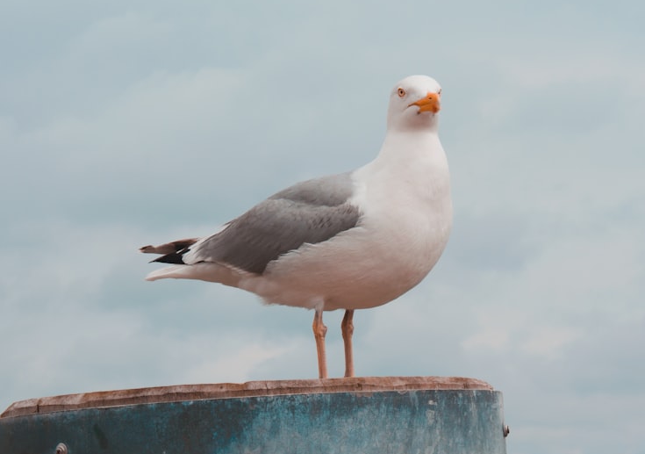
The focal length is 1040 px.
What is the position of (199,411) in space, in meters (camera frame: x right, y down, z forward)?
(-0.47, 0.71, 4.03)

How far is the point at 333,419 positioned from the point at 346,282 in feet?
5.76

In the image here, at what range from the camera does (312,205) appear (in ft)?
19.8

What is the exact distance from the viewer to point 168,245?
679 cm

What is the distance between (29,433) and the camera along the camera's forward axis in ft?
14.4

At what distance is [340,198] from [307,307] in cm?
66

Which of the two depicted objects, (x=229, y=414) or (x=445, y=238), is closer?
(x=229, y=414)

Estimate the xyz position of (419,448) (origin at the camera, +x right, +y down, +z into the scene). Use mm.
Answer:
(387, 879, 4107)

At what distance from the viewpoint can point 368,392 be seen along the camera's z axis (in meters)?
4.07

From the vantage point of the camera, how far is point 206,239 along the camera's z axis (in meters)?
6.59

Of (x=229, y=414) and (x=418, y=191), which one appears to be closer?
(x=229, y=414)

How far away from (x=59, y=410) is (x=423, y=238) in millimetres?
2261

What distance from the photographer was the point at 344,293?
578 centimetres

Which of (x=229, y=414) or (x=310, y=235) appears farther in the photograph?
(x=310, y=235)

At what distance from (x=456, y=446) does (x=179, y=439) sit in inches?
44.1

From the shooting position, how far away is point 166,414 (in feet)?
13.3

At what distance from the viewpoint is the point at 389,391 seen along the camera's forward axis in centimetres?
410

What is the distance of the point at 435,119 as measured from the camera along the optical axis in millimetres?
6122

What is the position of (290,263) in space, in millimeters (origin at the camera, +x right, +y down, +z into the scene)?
(-182, 202, 5830)

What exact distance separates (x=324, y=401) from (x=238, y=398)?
332 mm

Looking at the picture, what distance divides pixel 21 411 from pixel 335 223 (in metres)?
2.01
